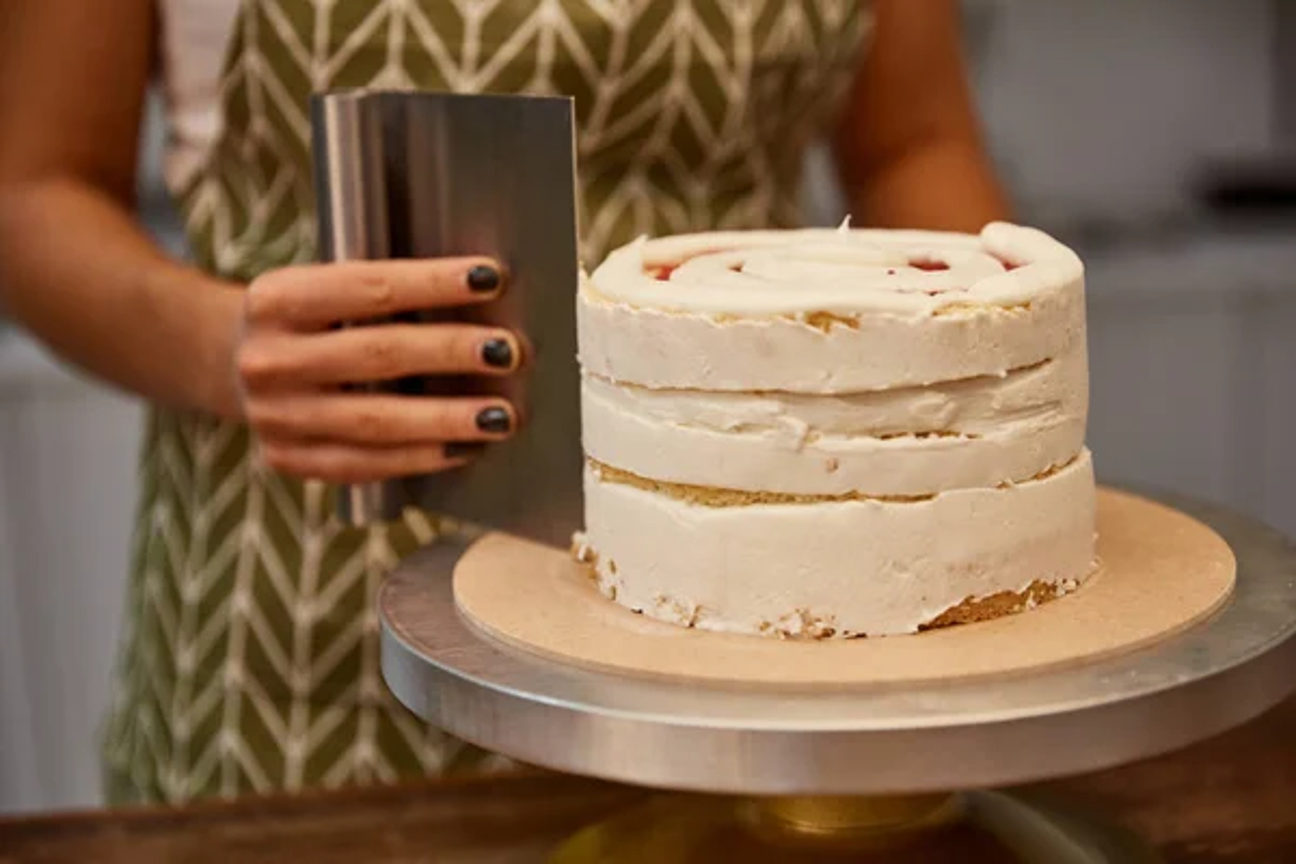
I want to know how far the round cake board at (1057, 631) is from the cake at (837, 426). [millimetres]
91 mm
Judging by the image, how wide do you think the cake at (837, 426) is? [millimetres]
155 mm
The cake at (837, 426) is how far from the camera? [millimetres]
802 mm
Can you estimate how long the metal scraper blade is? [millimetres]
154 mm
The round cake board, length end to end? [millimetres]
235 mm
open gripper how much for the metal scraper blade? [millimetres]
78 mm
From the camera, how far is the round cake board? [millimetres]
800 mm
